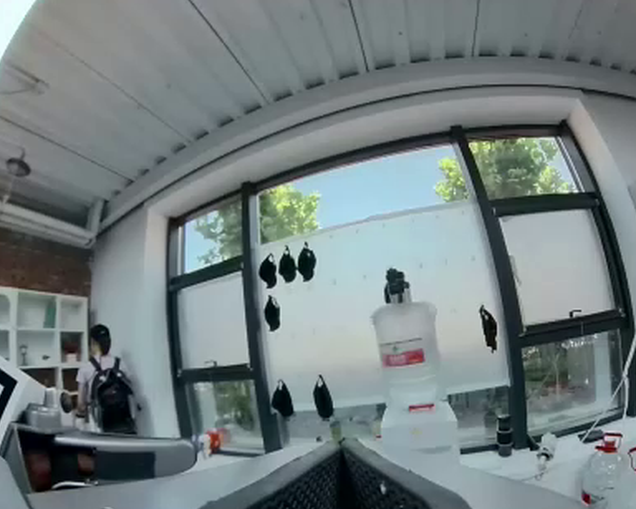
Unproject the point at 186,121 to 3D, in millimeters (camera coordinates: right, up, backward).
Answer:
(-1000, 1049, -1826)

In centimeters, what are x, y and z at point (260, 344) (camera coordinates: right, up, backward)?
(-42.2, -62.7, -170.7)

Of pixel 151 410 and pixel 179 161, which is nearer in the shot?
pixel 151 410

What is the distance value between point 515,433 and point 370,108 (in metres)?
2.245

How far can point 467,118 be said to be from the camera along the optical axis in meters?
1.596

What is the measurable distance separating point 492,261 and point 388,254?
663mm

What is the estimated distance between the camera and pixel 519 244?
1.325m

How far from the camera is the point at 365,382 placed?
143.0cm

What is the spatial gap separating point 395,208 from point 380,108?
68.0 cm

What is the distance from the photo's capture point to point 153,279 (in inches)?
81.01

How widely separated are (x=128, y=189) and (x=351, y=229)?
2.211 m

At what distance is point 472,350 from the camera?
4.161 ft

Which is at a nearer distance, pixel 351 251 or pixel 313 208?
pixel 351 251

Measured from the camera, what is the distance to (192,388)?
6.247 feet

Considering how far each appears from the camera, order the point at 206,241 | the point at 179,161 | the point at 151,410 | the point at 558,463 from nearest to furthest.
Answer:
the point at 558,463 < the point at 151,410 < the point at 179,161 < the point at 206,241

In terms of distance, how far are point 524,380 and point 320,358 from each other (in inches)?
51.03

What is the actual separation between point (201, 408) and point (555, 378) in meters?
2.738

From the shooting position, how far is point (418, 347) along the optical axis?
0.865 m

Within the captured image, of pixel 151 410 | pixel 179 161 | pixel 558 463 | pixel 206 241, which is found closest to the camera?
pixel 558 463

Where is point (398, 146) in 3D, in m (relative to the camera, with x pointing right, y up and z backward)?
(0.578, 0.826, -1.838)

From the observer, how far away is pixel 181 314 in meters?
2.082

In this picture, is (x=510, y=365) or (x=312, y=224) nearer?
(x=510, y=365)

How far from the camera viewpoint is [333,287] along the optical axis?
1.696 metres
